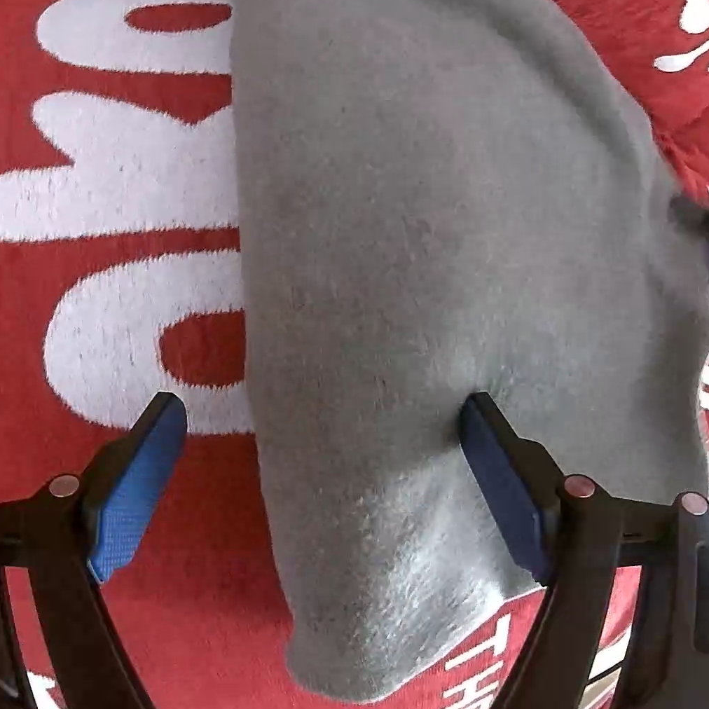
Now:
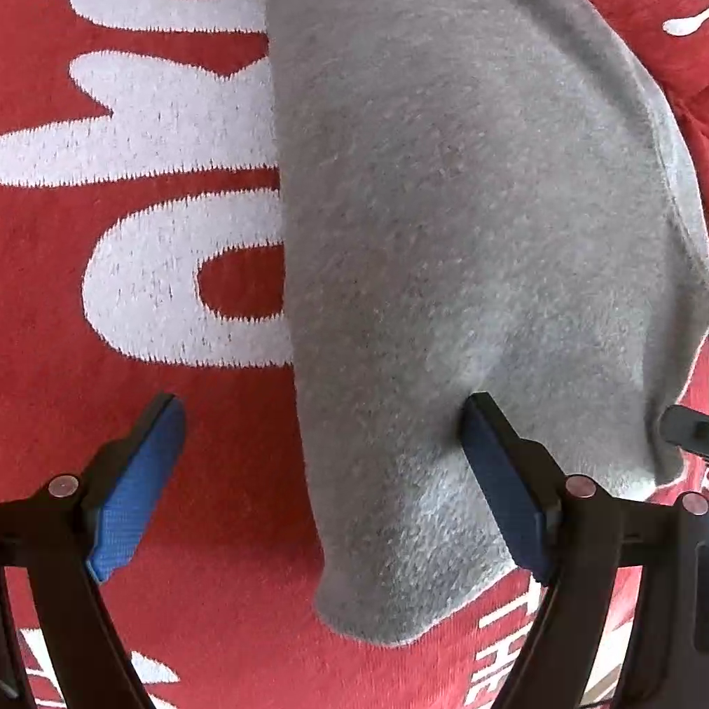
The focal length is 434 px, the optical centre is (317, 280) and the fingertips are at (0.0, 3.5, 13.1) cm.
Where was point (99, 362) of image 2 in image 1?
[62, 426]
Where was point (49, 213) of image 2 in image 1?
[11, 270]
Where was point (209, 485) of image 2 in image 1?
[176, 542]
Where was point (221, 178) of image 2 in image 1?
[183, 238]
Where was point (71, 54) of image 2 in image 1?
[35, 95]
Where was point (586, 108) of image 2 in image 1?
[569, 139]
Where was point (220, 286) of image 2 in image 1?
[181, 352]
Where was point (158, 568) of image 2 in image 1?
[129, 616]
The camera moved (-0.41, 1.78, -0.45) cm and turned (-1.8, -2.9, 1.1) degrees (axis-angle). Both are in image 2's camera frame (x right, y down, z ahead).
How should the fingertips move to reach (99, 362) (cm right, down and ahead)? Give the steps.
In image 1: (62, 426)
Lens distortion: too large to triangulate
Depth by eye ~ 12.8 cm
Right of the camera ~ -7.2 cm
Down from the camera ~ 2.7 cm
Offset = (right, down, depth) - fingertips = (-7.2, 2.7, 12.8) - (0.0, 3.5, 13.1) = (-7.2, -0.8, -0.3) cm
Between the fingers? no
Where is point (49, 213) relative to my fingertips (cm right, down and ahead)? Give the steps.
In image 1: (11, 270)
Lens distortion: too large to triangulate
Depth by eye ~ 12.9 cm
Right of the camera ~ -9.3 cm
Down from the camera ~ -2.3 cm
Offset = (right, down, depth) - fingertips = (-9.3, -2.3, 12.9) - (0.0, 3.5, 13.1) = (-9.3, -5.8, -0.2) cm
Between the fingers? no
